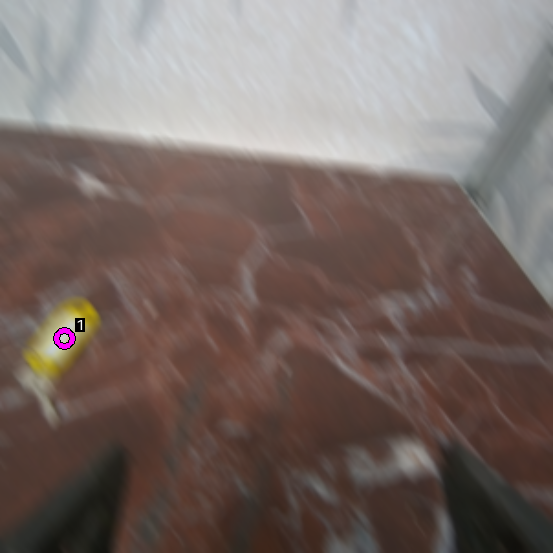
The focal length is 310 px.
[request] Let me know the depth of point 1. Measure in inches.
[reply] 7.7 inches.
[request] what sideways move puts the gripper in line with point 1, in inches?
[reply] For point 1: 5.2 inches left.
